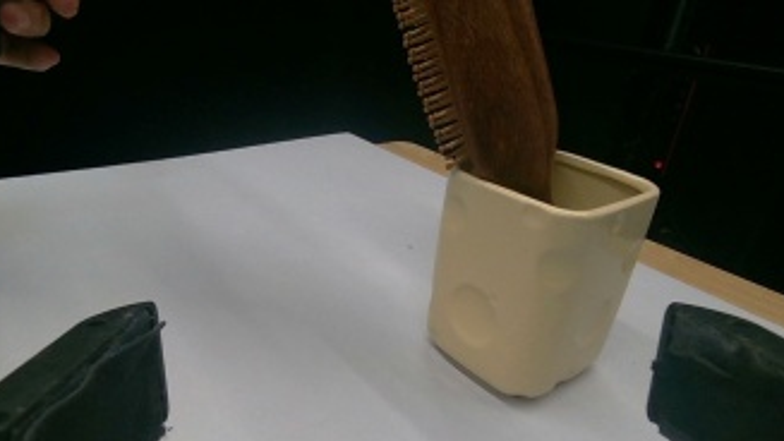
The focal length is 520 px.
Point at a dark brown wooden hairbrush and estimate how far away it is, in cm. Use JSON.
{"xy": [473, 41], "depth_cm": 22.0}
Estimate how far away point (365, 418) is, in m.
0.258
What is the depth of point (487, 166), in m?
0.244
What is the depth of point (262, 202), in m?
0.477
